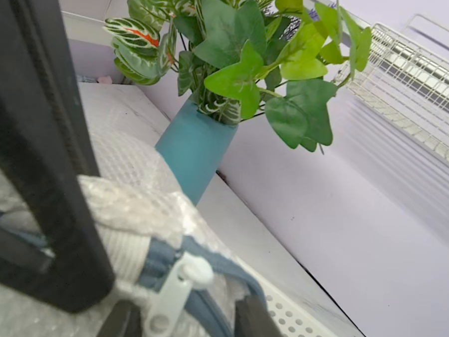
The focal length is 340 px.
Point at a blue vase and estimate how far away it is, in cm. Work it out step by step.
Position in the image: (196, 138)
Opposite edges: (162, 134), (218, 166)
Apparent span = √((218 − 162)² + (166 − 134)²) = 64 px
Actual span ≈ 8.0 cm
Depth = focal length × actual span / apparent span = 340 × 8.0 / 64 = 42.5 cm
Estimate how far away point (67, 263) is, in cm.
8.2
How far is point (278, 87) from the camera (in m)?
0.33
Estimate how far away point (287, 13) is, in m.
0.36
